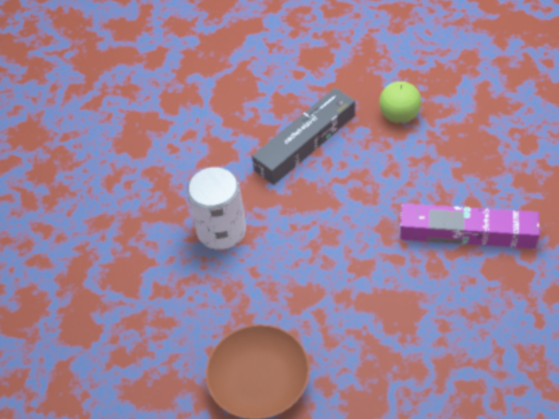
Q: I wonder if the spot at (210, 3) is further away from the camera than the box seen at (469, 226). (Y/N)
A: Y.
Q: what depth is the can seen at (217, 207) at
A: ~1.3 m.
Q: Could you estimate how far the spot at (304, 388) is from the camera?
A: ~1.2 m.
Q: What is the Euclidean distance between the can seen at (217, 207) and the bowl seen at (257, 371)?
A: ~0.2 m.
